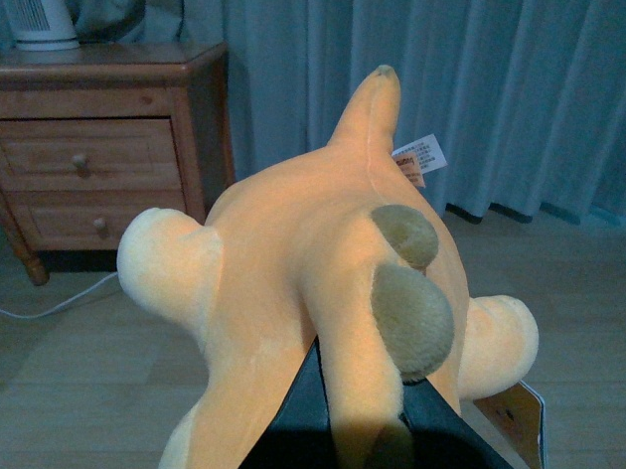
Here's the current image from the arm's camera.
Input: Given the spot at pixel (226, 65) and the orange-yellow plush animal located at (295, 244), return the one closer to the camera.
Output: orange-yellow plush animal located at (295, 244)
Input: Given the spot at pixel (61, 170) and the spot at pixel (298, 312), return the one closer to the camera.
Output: spot at pixel (298, 312)
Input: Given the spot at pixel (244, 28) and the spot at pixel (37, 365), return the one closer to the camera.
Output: spot at pixel (37, 365)
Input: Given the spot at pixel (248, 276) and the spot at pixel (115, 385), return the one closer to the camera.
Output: spot at pixel (248, 276)
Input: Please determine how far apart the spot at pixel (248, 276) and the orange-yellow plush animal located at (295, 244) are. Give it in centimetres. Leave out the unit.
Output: 2.5
